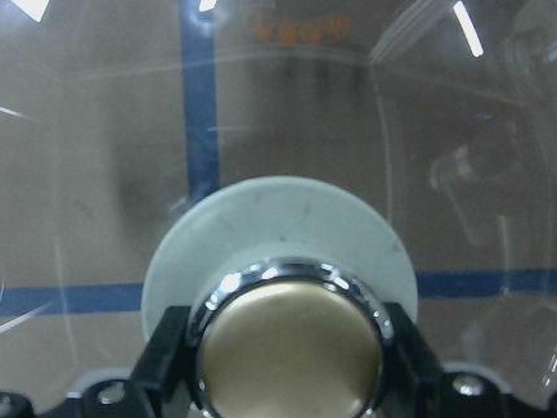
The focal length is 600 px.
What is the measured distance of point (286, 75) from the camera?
0.193m

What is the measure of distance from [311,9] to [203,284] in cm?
9.7

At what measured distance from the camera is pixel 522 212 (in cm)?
20.8

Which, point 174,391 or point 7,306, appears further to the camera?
point 7,306

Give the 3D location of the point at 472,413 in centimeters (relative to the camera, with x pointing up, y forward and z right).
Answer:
(-3.3, 9.9, 3.1)

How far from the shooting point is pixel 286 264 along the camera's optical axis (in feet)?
0.411

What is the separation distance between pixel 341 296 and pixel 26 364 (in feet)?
0.453

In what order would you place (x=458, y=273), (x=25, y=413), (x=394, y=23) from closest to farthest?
(x=25, y=413) → (x=394, y=23) → (x=458, y=273)

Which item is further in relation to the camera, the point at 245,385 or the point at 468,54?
the point at 468,54

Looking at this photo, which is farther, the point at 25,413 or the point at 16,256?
the point at 16,256

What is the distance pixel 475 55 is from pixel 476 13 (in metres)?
0.013

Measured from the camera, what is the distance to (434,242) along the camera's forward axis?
0.682 feet

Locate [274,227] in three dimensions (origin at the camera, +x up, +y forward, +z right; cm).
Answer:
(-0.4, 14.0, -0.1)

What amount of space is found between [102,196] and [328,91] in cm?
8.2

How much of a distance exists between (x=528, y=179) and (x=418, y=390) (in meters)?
0.118

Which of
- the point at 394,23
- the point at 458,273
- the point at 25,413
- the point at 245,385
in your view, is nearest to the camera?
the point at 25,413

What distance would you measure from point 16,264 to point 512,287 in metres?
0.171

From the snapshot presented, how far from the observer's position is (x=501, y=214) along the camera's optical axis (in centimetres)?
20.7

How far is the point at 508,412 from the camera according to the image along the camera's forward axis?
0.109 m

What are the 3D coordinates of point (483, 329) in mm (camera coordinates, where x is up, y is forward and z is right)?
(-42, 214, 70)

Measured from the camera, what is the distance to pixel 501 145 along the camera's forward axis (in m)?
0.202

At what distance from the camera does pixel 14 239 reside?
0.198 metres

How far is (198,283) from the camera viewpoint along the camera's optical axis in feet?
0.462
